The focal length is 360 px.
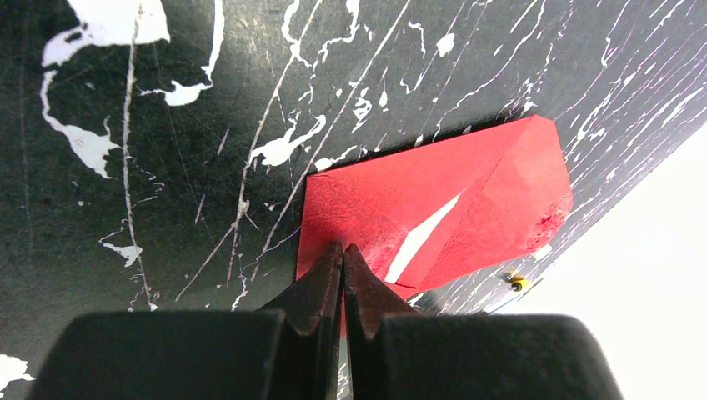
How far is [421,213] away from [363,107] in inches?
3.13

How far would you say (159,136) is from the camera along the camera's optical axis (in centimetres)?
7.4

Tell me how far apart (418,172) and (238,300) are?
85 mm

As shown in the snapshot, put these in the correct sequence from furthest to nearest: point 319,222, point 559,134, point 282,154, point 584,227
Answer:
point 584,227 → point 559,134 → point 319,222 → point 282,154

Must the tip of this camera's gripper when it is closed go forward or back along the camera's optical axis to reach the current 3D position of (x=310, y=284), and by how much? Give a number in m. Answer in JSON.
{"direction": "back", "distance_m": 0.054}

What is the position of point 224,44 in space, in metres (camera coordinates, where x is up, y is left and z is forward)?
(0.030, 0.023, 0.068)

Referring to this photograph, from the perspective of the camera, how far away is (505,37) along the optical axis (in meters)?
0.114

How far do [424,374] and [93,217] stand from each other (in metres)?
0.080

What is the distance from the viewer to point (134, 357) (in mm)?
31

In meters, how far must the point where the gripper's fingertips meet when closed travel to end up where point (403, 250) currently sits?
0.052

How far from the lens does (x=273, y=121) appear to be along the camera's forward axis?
8.8cm

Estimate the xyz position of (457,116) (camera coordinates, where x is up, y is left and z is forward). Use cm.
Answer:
(3.2, -4.0, 13.1)

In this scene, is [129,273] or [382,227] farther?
[382,227]

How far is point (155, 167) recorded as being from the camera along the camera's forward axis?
0.079 meters

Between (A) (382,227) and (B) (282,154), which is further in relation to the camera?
(A) (382,227)

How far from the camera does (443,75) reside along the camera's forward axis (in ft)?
0.363

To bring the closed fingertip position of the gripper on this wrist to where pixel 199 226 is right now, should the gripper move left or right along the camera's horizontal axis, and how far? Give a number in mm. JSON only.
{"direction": "left", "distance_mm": 38}

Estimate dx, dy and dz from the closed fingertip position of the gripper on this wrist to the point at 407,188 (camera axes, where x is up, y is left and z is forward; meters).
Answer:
(0.024, -0.026, -0.006)

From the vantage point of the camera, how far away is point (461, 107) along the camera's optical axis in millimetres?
129

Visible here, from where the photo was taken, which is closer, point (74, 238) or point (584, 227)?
point (74, 238)

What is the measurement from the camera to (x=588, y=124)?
0.220 m

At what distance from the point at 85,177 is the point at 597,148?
1.043 feet

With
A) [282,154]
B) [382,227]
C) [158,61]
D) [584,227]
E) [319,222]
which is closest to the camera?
[158,61]

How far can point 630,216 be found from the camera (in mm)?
598

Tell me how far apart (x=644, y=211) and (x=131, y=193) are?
28.86 inches

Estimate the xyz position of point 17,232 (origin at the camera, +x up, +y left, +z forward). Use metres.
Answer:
(-0.006, 0.067, 0.072)

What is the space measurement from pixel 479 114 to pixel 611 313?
28.33 inches
